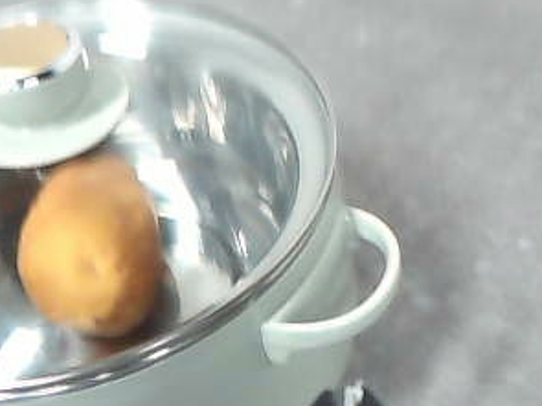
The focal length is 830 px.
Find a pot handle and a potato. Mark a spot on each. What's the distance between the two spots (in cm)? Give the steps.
Pot handle: at (283, 337), depth ~ 31.2 cm
Potato: at (92, 252), depth ~ 37.2 cm
Gap across the image ~ 9.6 cm
Depth gap = 37.2 - 31.2 = 6.0 cm
Distance = sqrt(gap across the image**2 + depth gap**2) = sqrt(9.6**2 + 6.0**2) = 11.3 cm
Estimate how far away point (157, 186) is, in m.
0.46
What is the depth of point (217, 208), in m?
0.45
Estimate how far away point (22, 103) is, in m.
0.31
